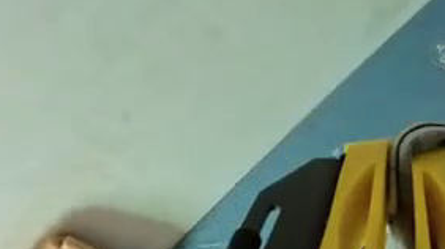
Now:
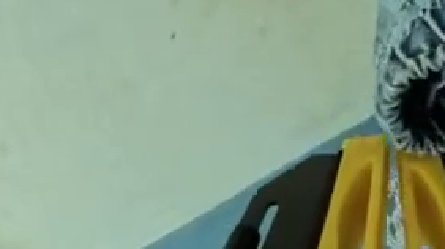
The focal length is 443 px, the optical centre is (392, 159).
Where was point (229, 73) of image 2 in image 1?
out of view
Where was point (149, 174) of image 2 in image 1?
[251, 99]
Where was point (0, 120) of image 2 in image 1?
[114, 97]
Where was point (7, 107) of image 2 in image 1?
[117, 85]
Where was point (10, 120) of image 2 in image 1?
[122, 94]
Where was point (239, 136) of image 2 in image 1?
[320, 45]
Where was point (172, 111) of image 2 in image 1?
[259, 41]
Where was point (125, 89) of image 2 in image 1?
[214, 35]
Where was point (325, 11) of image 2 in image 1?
out of view
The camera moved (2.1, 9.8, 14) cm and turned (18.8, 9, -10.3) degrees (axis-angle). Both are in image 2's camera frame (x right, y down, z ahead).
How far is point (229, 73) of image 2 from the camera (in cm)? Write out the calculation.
In image 1: out of view, so can't triangulate
Depth ~ 107.6 cm
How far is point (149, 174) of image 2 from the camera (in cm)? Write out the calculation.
In image 1: (251, 99)
Lens distortion: too large to triangulate
Depth ~ 104.9 cm
